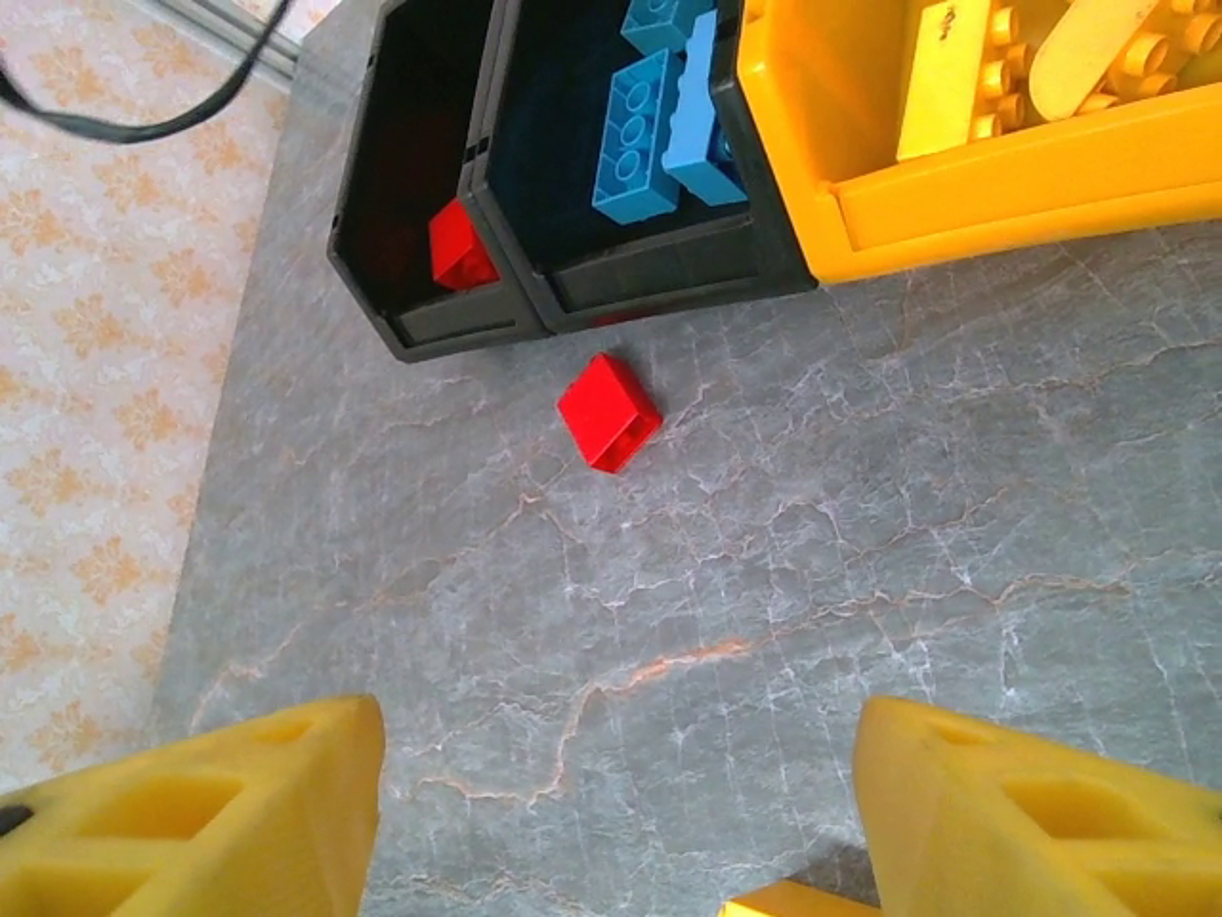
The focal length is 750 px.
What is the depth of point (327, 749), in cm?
7.6
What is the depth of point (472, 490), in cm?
37.4
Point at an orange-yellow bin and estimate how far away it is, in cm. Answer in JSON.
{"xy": [825, 65], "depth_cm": 21.1}
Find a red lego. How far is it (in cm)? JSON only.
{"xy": [608, 411], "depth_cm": 29.7}
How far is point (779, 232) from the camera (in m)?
0.221
